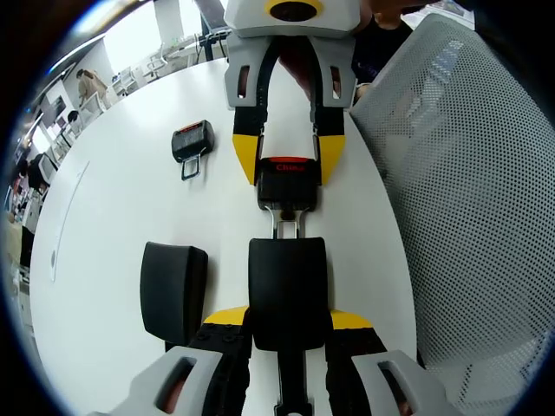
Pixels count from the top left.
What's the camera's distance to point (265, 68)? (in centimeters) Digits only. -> 10.7
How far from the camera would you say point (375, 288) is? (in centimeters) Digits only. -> 13.1
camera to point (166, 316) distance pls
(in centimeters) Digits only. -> 9.6
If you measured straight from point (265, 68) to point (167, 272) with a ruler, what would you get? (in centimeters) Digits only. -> 16.9
